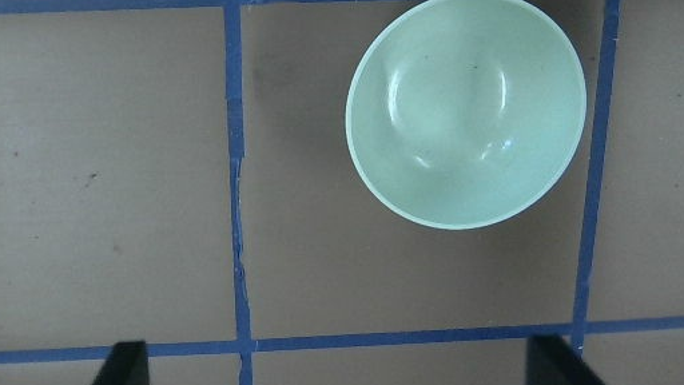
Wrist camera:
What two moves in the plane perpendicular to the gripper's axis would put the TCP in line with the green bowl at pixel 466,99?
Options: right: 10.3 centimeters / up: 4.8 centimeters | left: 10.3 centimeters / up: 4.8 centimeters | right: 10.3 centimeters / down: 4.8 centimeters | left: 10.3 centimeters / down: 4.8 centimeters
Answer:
right: 10.3 centimeters / up: 4.8 centimeters
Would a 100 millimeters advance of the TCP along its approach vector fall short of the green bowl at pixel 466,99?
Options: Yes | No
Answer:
Yes
